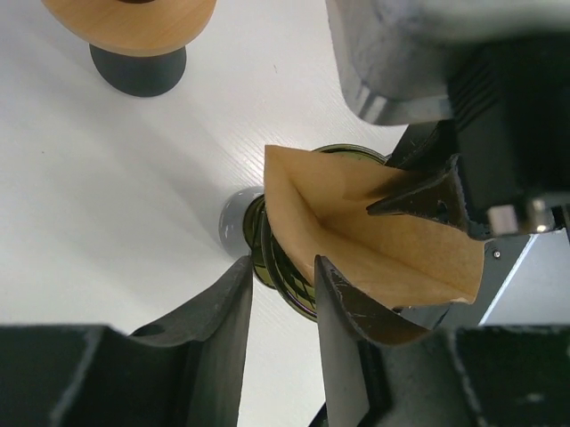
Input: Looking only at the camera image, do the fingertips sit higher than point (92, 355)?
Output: Yes.
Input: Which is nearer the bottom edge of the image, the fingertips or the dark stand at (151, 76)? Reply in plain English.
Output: The fingertips are nearer the bottom of the image than the dark stand at (151, 76).
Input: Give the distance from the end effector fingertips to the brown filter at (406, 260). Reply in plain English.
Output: Around 8.4cm to the brown filter at (406, 260).
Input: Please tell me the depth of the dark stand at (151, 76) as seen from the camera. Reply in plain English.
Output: 33.3cm.
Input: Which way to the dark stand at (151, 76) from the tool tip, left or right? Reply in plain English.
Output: Easy: left.
